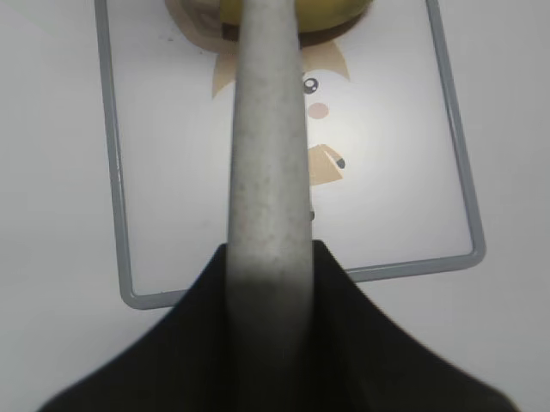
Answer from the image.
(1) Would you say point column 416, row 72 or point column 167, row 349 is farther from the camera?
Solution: I'd go with point column 416, row 72.
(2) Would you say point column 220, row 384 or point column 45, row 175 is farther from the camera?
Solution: I'd go with point column 45, row 175.
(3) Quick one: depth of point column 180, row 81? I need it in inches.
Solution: Depth: 10.6 inches.
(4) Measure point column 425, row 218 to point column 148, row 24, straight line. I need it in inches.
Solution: They're about 8.4 inches apart.
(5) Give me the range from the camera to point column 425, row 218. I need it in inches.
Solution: Somewhere near 10.1 inches.
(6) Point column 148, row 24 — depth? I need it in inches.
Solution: Point column 148, row 24 sits about 10.8 inches away.
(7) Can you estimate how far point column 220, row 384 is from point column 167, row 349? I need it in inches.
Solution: Just about 0.6 inches.
